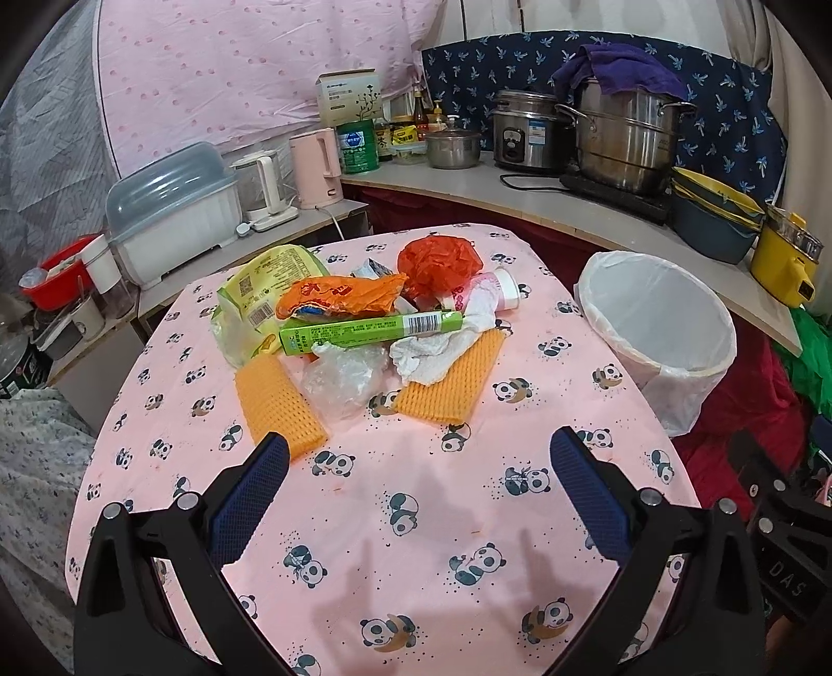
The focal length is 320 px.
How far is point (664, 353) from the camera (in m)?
0.45
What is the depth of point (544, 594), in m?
0.15
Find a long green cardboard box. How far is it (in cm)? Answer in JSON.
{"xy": [372, 330], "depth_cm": 27.6}
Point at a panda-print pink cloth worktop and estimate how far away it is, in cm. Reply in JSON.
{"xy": [416, 520], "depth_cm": 20.2}
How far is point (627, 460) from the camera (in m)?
0.21
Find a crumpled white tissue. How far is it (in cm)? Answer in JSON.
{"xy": [442, 349], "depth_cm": 30.2}
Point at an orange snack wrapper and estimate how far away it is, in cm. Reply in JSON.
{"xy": [338, 299], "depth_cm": 28.2}
